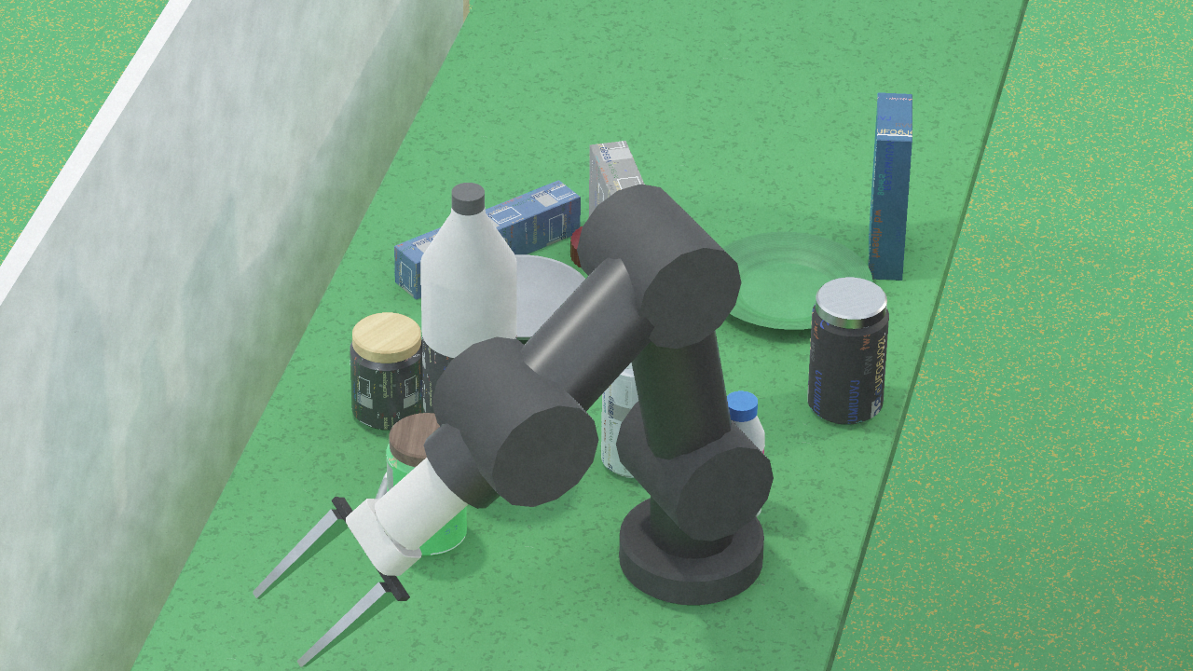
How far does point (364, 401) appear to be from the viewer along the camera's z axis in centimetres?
373.3

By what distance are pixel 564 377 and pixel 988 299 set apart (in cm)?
204.8

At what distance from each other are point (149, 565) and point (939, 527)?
4.445 ft

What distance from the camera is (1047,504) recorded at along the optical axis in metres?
4.897

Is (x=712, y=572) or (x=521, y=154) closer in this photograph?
(x=712, y=572)

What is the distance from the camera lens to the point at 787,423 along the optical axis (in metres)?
3.769

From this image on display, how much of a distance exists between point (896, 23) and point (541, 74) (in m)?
0.409

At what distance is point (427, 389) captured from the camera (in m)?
3.636

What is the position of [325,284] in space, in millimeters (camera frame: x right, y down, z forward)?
(-298, -56, 4310)

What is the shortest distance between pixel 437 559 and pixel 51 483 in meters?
0.366

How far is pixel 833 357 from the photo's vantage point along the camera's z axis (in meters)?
3.718

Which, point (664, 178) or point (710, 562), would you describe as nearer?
point (710, 562)

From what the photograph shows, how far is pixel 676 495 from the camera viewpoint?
346.8cm

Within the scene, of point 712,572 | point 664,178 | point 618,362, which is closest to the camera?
point 618,362

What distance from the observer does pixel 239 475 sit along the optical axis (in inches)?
145.42

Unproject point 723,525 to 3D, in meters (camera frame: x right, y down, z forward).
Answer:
(0.114, 0.170, 3.512)

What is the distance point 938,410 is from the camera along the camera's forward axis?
5051 mm
